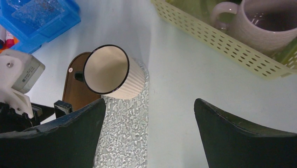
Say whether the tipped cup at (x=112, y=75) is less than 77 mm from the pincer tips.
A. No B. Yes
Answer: A
